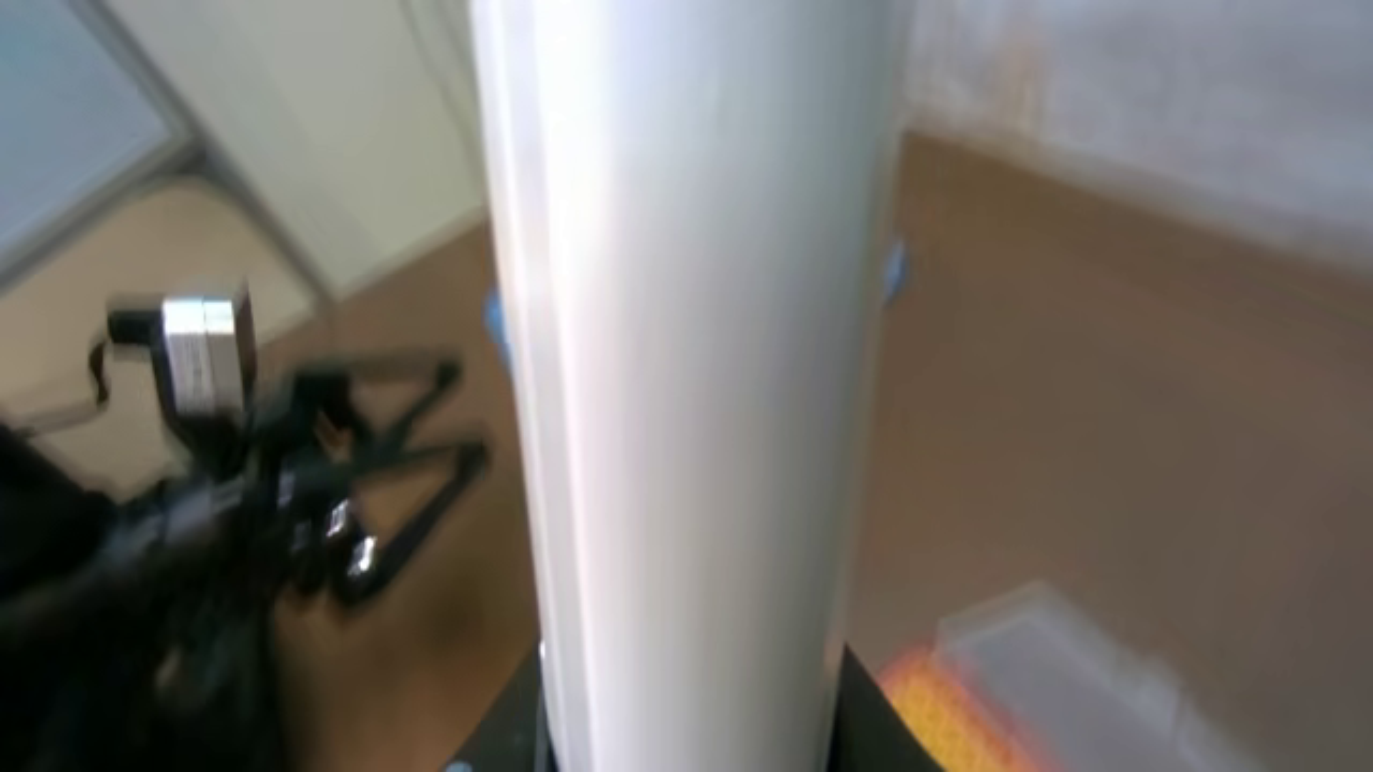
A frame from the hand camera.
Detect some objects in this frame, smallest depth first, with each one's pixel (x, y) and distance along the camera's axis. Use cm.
orange object: [957, 728]; 28.8 cm
blue object: [492, 307]; 74.0 cm

